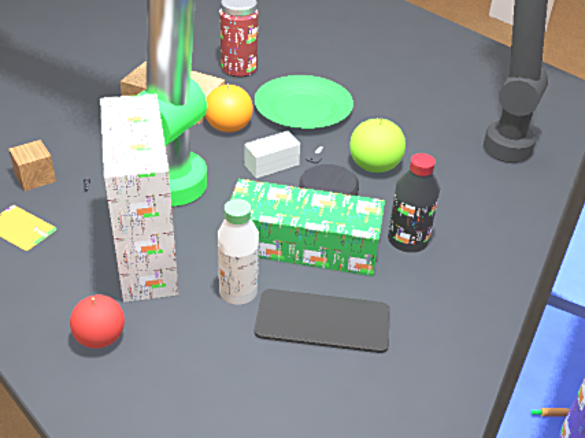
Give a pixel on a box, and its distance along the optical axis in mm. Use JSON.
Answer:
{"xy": [314, 226], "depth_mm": 926}

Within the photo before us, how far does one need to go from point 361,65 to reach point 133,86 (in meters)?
0.427

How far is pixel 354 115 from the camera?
1244 millimetres

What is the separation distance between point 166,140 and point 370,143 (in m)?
0.299

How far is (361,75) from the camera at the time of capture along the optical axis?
4.415ft

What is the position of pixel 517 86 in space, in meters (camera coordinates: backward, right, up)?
(-1.081, 0.328, 0.193)

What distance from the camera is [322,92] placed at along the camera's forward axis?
128.0cm

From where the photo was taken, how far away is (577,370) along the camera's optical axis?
843 millimetres

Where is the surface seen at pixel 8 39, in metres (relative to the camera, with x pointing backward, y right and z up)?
(-1.399, -0.540, 0.343)

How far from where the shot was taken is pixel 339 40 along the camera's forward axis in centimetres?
144.8

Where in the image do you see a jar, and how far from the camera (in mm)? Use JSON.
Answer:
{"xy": [239, 34], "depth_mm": 1264}

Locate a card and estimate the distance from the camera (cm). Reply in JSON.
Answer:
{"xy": [19, 227], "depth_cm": 99.9}

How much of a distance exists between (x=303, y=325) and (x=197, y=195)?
0.912 feet

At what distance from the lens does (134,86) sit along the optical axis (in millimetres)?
1217

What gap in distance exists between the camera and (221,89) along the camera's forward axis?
1157 millimetres

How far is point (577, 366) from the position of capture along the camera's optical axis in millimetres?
847
